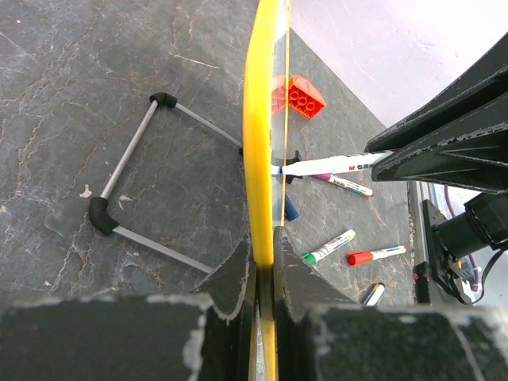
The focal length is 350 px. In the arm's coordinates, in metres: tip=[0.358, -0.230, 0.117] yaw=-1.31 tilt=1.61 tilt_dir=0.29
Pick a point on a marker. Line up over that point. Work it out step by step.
Marker: pixel (348, 234)
Spot straight below the gripper: (165, 317)
Offset right in the image ≈ 0.190 m
Offset up in the image ≈ 0.143 m
Image right, in the arm's axes = (cos(yaw), sin(yaw)) = (cos(-1.31), sin(-1.31)) = (0.258, -0.966)
Image up, in the arm's axes = (-sin(yaw), cos(yaw)) = (0.966, 0.258)
Move = offset right · image right + offset up · image up = 0.190 · (0.258, -0.966) + 0.143 · (0.966, 0.258) = (0.187, -0.147) m
Target = tip + move = (0.358, -0.230) + (0.187, -0.147) = (0.545, -0.377) m
Distance to move = √(0.187² + (-0.147)²) = 0.238 m
Lined up already (within 0.02 m)? 0.238 ≥ 0.02, so no
